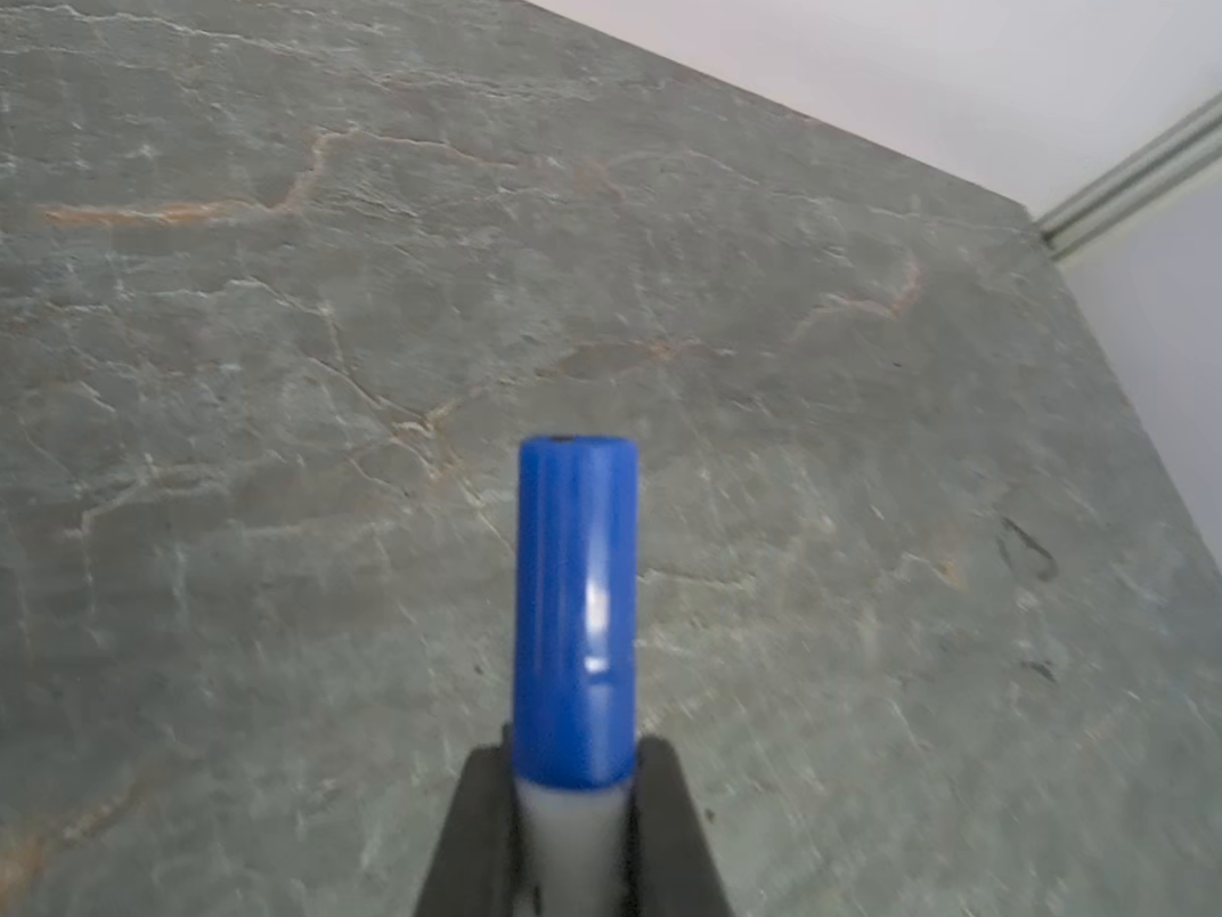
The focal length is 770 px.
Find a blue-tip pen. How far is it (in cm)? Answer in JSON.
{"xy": [578, 473], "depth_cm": 7.5}
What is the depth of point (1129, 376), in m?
0.649
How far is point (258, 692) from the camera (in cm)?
20.6
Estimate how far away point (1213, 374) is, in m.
0.601
